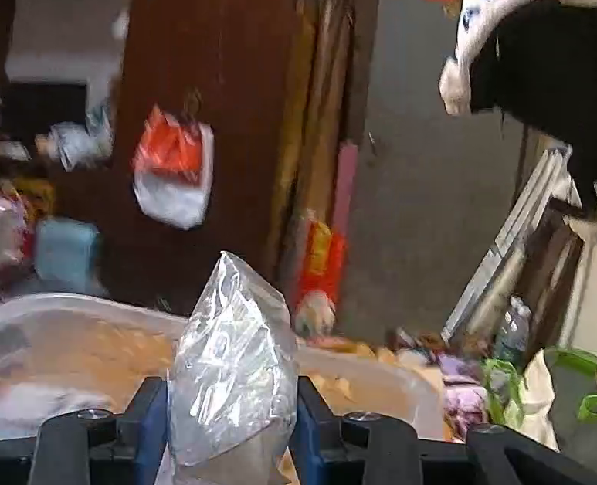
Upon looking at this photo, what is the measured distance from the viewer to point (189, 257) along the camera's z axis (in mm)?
2494

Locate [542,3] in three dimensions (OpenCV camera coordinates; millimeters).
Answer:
(537, -509, 1089)

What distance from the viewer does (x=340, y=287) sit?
271.6cm

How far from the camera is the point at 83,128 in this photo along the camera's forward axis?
8.844 ft

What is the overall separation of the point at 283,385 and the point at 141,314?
285 millimetres

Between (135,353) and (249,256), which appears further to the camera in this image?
(249,256)

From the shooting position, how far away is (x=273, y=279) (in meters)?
2.59

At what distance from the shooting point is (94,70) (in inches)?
114.51

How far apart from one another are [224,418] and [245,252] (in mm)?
2349

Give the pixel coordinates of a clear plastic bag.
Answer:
[233, 364]

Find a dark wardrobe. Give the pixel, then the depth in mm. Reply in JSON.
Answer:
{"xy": [201, 46], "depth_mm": 2370}

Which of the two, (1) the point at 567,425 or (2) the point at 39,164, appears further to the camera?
(2) the point at 39,164

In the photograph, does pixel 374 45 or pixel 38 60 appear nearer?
pixel 374 45

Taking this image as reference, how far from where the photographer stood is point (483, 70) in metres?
1.16

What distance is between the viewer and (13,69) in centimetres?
302.2

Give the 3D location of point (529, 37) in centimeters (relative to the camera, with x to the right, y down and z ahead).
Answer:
(50.9, -44.0, 112.7)

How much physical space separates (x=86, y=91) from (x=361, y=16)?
1445 mm

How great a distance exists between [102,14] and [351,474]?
10.593ft

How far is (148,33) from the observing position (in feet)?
7.88
